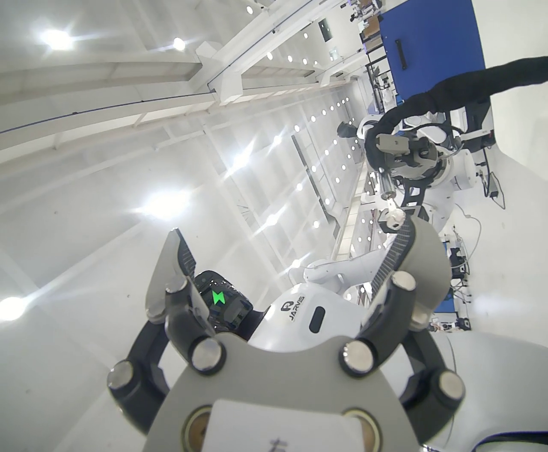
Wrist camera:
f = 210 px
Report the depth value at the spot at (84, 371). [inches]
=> 89.4 in.
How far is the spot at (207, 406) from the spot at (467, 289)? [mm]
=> 4912 mm.
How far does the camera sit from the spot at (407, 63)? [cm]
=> 99.3 cm.
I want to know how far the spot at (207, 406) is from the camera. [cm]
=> 4.9 cm.
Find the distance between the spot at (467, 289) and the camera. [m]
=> 3.396 m.
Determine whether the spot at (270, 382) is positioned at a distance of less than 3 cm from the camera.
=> No.
